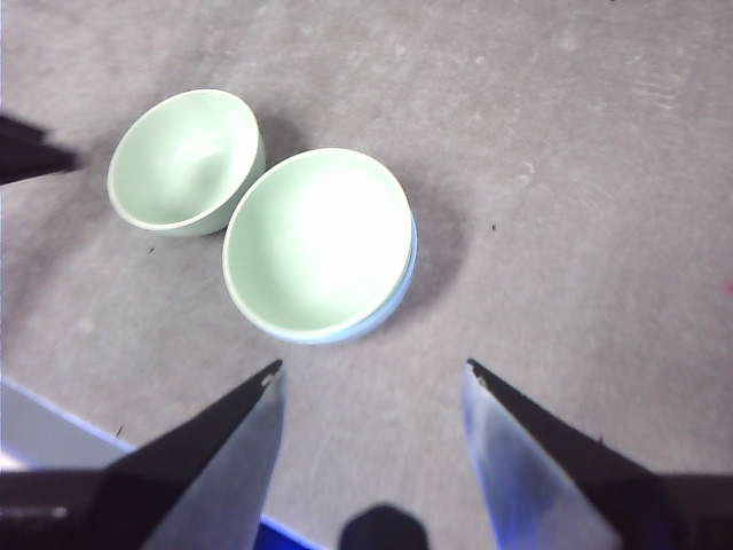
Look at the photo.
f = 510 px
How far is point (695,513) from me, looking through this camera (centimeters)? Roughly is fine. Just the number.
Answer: 5
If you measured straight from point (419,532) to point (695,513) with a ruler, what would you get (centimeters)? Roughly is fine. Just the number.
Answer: 30
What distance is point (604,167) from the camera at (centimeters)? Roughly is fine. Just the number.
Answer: 39
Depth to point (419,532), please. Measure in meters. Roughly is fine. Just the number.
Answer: 0.32
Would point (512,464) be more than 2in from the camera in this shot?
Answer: Yes.
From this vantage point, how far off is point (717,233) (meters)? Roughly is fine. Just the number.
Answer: 0.35
